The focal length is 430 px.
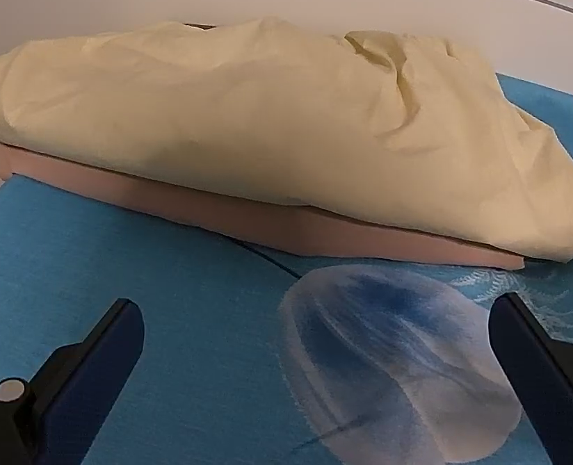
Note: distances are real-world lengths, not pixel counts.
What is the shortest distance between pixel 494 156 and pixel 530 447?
16.8cm

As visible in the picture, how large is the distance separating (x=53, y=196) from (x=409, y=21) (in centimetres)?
36.5

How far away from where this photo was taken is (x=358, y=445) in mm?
173

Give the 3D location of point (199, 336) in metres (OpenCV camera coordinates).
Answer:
(-0.044, 0.054, 0.214)

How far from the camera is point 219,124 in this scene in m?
0.237

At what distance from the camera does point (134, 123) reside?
9.62 inches

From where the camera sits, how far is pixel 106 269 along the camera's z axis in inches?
9.47

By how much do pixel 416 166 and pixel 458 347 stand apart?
0.332 feet

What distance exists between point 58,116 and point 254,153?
149 millimetres

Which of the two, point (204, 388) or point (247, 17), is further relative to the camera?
point (247, 17)

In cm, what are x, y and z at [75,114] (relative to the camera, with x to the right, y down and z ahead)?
(-14.4, -7.6, 25.7)

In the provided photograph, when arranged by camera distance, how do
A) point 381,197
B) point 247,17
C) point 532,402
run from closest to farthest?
1. point 532,402
2. point 381,197
3. point 247,17

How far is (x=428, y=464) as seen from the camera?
16.5 cm

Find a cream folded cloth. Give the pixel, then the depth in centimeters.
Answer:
(256,133), 23.2 centimeters

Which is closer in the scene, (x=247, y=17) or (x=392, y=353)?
(x=392, y=353)

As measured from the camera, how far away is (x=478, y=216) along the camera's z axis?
0.708 ft

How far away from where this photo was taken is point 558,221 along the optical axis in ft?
0.734

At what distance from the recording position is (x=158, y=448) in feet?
0.545
